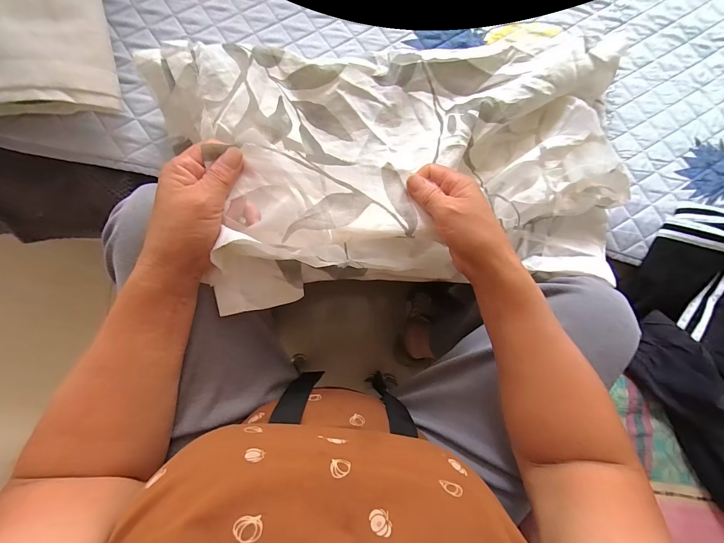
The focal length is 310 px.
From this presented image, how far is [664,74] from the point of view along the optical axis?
0.477 metres

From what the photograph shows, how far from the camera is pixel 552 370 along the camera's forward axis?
27.4cm

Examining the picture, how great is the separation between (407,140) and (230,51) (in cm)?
22.8

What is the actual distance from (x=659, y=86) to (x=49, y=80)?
811mm

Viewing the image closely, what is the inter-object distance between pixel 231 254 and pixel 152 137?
0.690ft

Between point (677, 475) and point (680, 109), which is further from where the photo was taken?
point (680, 109)

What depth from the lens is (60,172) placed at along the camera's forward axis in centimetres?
39.0

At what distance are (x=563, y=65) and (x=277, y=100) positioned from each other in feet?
1.181

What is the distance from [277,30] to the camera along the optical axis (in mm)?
434

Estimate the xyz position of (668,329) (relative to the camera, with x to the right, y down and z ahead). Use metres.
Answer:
(0.431, 0.081, 0.432)

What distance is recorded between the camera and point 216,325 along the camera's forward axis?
1.084ft

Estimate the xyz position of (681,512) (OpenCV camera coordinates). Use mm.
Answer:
(416, 315, 400)

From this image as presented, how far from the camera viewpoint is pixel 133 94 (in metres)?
0.404

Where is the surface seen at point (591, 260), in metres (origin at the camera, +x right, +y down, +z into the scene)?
(0.302, -0.014, 0.405)

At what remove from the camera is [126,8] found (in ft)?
1.368

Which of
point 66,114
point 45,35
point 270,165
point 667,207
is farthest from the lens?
point 667,207

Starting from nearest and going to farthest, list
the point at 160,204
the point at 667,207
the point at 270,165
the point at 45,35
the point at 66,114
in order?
the point at 160,204 → the point at 270,165 → the point at 45,35 → the point at 66,114 → the point at 667,207

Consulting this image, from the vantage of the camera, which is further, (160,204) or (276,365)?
(276,365)

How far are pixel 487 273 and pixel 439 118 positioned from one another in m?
0.233

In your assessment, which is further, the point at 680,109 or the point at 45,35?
the point at 680,109

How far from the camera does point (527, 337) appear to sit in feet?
0.941

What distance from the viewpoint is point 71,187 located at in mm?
397

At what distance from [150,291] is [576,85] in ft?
1.841
